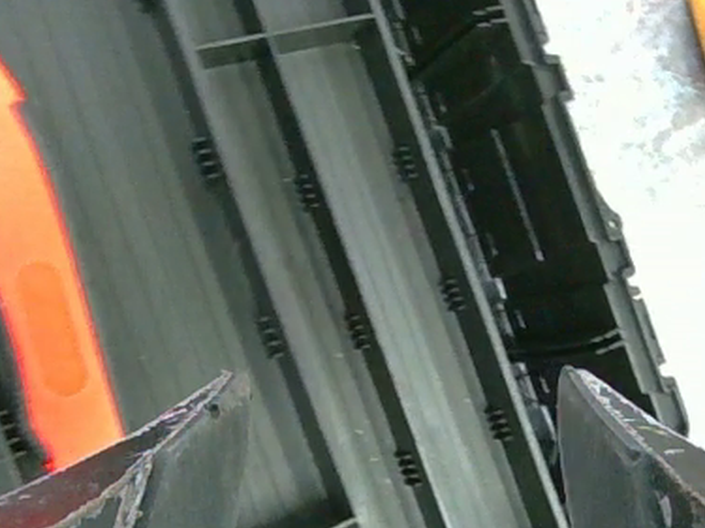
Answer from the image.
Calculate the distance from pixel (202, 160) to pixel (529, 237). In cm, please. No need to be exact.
28 cm

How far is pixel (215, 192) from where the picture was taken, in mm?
281 mm

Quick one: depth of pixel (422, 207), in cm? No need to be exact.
37 cm

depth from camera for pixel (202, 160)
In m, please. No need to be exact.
0.28 m

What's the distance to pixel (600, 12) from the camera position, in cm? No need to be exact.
64 cm

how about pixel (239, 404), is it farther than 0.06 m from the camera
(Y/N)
Y

